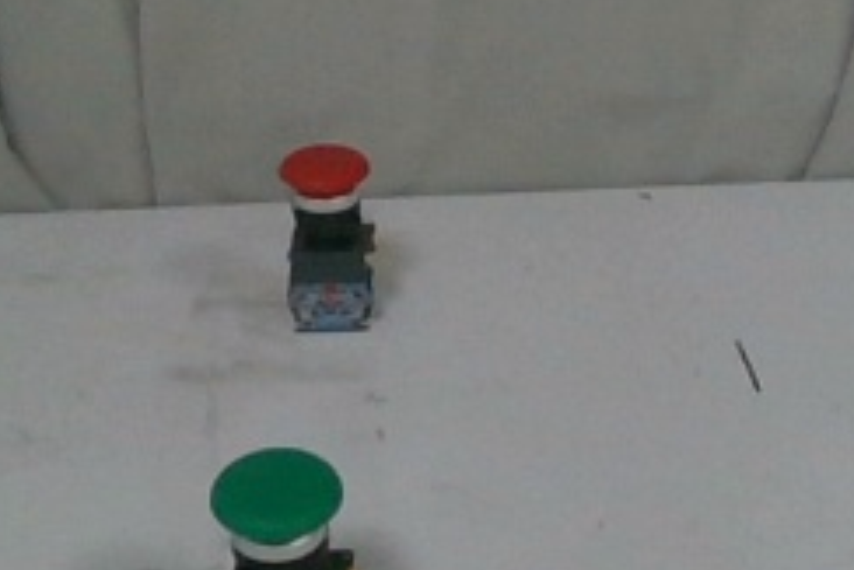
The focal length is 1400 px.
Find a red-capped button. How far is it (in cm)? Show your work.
Pixel: (323, 169)
Endpoints: (281, 173), (369, 173)
Size in the image = 369 - 281 = 88 px
Physical size: about 3.6 cm
Distance from the camera = focal length * physical size / size in the image = 1400 * 3.6 / 88 = 57.3 cm
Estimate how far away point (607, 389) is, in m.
0.57
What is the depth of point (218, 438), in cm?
55.0
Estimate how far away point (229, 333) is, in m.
0.61
